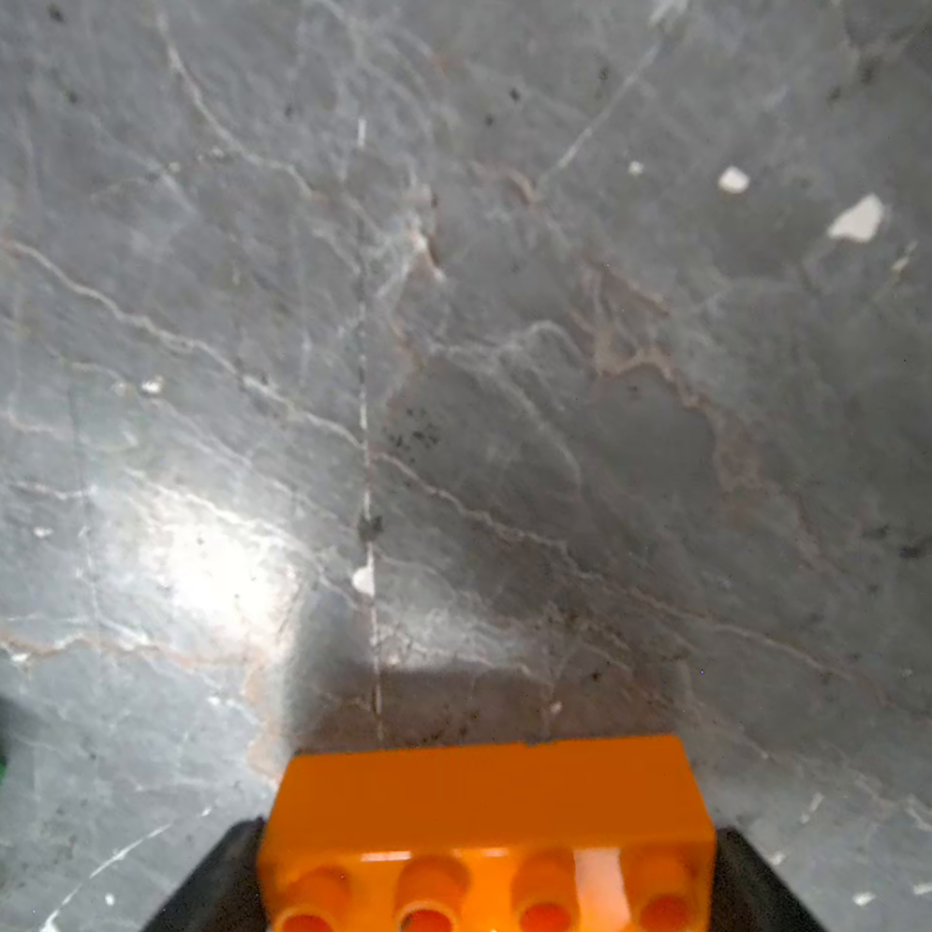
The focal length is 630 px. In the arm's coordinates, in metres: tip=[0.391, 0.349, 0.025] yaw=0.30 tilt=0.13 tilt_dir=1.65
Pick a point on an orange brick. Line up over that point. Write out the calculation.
Orange brick: pixel (489, 891)
Going straight down, the gripper lands at: (499, 855)
Offset right in the picture ~ -0.002 m
Offset up in the picture ~ 0.005 m, ignoring height (the point only appears below the landing spot because of the viewpoint)
Picture right, in the arm's axes = (cos(yaw), sin(yaw)) = (cos(0.30), sin(0.30)) = (0.955, 0.296)
Picture up, in the arm's axes = (-sin(yaw), cos(yaw)) = (-0.296, 0.955)
Move = offset right * picture right + offset up * picture up = -0.002 * (0.955, 0.296) + 0.005 * (-0.296, 0.955) = (-0.003, 0.004) m
New position = tip + move = (0.391, 0.349) + (-0.003, 0.004) = (0.388, 0.353) m
Distance to move = sqrt((-0.003)**2 + 0.004**2) = 0.005 m
Lined up to begin with (within 0.02 m)? 0.005 < 0.02, so yes
